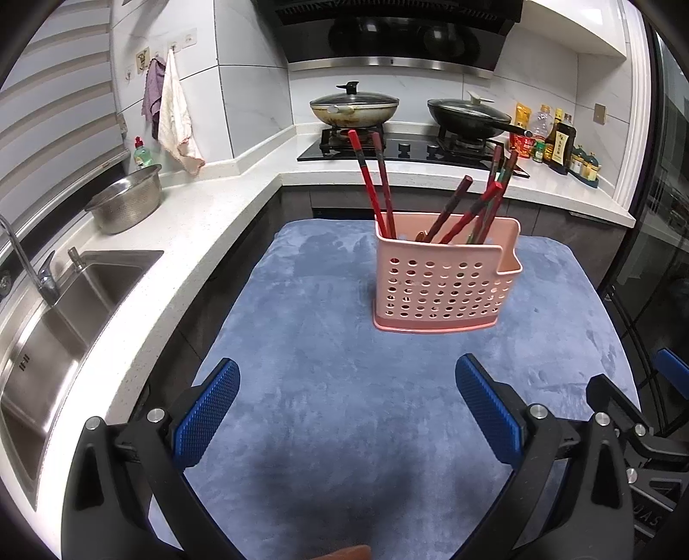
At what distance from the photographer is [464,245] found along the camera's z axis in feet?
0.812

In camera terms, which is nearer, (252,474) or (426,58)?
(252,474)

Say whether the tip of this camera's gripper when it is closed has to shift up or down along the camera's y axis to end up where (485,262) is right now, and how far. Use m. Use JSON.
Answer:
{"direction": "up", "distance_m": 0.054}

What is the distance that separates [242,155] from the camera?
708 mm

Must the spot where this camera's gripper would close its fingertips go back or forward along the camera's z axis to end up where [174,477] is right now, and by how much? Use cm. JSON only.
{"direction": "back", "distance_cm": 9.0}

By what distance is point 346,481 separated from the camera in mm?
212

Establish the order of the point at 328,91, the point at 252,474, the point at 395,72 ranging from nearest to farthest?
the point at 252,474
the point at 395,72
the point at 328,91

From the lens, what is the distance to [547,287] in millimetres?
384

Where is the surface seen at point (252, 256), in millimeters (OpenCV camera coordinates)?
(-221, -57, 605)

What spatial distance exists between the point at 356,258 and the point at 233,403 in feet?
1.025

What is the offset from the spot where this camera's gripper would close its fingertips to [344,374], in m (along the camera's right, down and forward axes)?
(0.000, 0.081, 0.177)

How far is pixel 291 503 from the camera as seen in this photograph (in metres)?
0.194

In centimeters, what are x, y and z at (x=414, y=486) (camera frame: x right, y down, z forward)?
(7.0, 21.0, 20.2)

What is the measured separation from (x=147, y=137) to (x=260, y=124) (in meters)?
0.413

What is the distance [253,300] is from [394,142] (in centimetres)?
78.9

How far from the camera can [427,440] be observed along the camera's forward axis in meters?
0.238

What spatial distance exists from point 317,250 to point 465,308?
289 millimetres

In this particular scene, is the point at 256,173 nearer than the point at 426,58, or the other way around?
the point at 256,173

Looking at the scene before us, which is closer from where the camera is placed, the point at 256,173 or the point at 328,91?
the point at 256,173

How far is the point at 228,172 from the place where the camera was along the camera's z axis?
2.282ft

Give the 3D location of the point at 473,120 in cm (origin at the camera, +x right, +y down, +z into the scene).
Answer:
(41.5, -51.5, 67.1)

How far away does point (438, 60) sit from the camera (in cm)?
76.1

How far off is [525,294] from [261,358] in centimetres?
43.1

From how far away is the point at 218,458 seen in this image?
22.6cm

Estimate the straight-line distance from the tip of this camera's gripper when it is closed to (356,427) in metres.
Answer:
0.181

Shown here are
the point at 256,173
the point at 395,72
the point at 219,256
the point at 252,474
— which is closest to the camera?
the point at 252,474

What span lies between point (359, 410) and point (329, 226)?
1.259 ft
